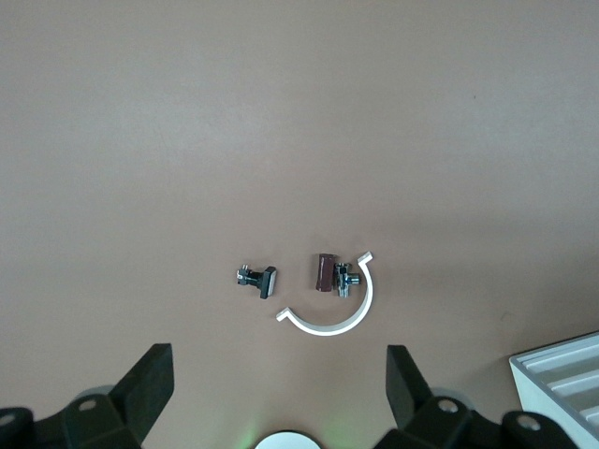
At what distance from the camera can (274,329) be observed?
0.655 meters

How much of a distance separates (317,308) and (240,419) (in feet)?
0.882

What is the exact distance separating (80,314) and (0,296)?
14.6 centimetres

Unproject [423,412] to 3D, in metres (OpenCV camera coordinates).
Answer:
(0.036, 0.054, 0.106)

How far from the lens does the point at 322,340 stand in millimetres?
657

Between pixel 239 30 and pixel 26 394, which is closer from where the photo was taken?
pixel 239 30

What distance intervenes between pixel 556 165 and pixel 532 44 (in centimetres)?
19.7

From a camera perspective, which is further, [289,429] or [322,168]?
[289,429]

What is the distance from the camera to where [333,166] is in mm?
605

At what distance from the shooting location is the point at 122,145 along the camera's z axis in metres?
0.605

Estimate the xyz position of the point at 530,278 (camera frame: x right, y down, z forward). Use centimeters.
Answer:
(40.0, 8.8, 63.2)

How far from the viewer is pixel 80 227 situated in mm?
630

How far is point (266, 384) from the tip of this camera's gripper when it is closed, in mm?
562

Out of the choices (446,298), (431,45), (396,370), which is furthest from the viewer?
(446,298)

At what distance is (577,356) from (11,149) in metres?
1.039

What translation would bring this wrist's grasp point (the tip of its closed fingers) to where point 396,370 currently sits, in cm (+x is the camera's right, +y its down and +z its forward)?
(4.6, -0.9, -2.9)

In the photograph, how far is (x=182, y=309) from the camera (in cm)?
65.2

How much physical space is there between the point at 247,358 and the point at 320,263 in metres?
0.229

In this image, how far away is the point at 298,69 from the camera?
0.580 meters

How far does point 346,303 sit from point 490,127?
0.381 meters

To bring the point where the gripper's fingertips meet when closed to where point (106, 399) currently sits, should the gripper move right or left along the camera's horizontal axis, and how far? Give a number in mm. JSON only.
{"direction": "left", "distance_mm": 48}

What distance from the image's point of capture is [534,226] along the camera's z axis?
61.7 cm

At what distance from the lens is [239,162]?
60.7cm

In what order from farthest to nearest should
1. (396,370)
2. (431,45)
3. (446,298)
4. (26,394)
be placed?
(26,394)
(446,298)
(431,45)
(396,370)

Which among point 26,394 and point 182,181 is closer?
point 182,181

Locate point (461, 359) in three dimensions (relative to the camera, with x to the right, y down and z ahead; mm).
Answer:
(292, 240, 660)

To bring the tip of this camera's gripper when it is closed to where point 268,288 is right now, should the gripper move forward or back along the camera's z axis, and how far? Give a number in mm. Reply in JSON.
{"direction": "forward", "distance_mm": 452}
